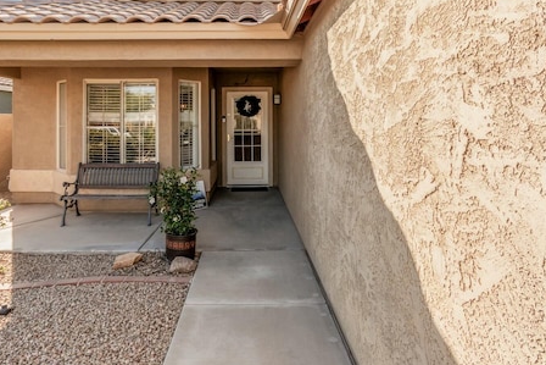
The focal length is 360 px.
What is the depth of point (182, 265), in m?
5.074
